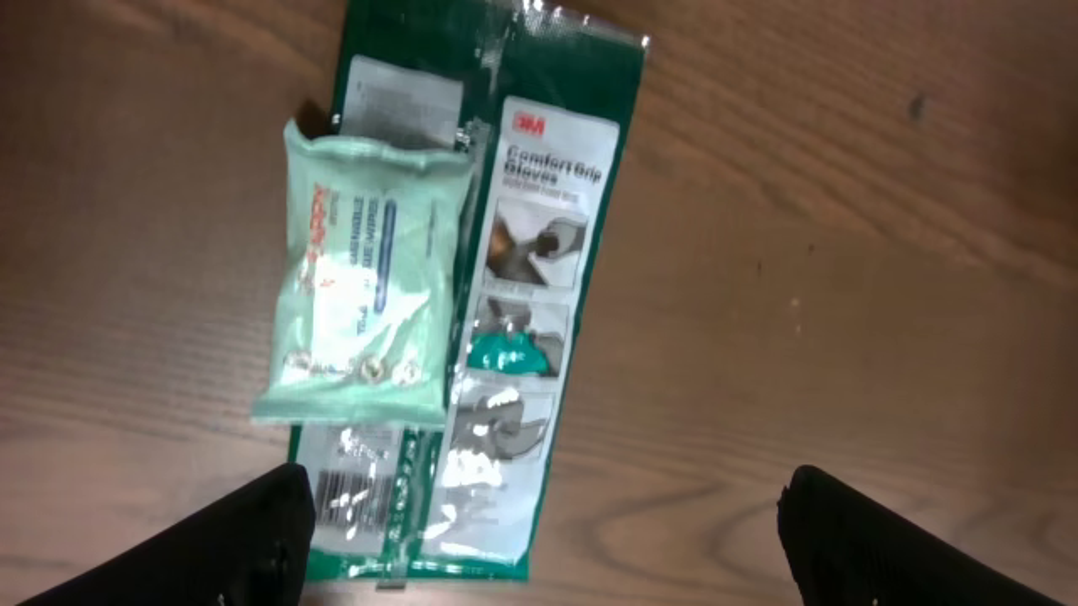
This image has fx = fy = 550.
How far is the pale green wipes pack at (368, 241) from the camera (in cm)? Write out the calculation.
Physical span ≈ 12.4 cm
Opposite edges: (348, 422), (380, 144)
Span in pixels = √((380 - 348)² + (422 - 144)²) = 280 px
Depth = focal length × physical span / span in pixels = 550 × 12.4 / 280 = 24.4 cm
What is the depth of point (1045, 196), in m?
0.38
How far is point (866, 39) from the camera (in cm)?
31.4
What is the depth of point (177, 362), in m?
0.25
